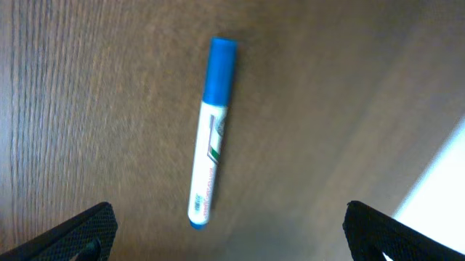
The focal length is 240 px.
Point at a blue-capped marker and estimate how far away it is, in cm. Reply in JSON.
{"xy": [223, 48], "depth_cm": 13.6}
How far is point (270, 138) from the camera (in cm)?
19.0
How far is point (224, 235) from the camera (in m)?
0.220
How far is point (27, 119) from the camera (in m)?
0.129
